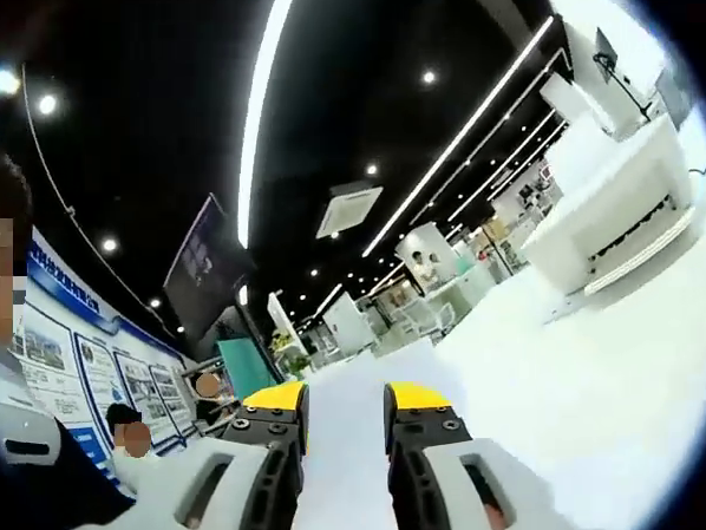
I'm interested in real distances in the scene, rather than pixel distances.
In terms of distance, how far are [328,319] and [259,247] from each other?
1.606 metres

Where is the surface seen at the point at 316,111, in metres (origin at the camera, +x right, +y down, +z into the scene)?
(-0.370, -1.636, 2.265)

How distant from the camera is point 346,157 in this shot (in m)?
3.160

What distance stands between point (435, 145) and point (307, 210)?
2.526m

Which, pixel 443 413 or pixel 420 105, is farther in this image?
pixel 420 105

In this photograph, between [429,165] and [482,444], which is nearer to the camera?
[482,444]

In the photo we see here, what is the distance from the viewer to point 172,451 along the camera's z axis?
1.627 metres

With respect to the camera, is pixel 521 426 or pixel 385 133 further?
pixel 385 133

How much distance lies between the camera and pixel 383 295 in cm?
519.1

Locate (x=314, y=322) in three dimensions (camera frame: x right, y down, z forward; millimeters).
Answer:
(-818, 1237, 5182)

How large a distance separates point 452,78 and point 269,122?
265.9 centimetres

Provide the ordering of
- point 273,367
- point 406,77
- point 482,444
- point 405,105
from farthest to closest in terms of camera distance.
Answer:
1. point 405,105
2. point 406,77
3. point 273,367
4. point 482,444

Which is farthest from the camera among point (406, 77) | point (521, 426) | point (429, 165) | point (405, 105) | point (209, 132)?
point (429, 165)

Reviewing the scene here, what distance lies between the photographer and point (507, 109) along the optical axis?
3.558 metres

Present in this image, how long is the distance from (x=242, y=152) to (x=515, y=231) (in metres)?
5.130

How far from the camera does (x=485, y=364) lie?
1.327 ft

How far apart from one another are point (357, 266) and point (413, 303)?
7.085 ft

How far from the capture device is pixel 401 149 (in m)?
3.581

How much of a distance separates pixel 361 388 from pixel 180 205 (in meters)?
2.836

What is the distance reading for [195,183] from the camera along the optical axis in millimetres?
2120

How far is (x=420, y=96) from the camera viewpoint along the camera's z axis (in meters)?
2.754

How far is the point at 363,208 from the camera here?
3798mm

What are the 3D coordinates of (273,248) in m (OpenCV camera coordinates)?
(-1.315, -0.278, 3.968)
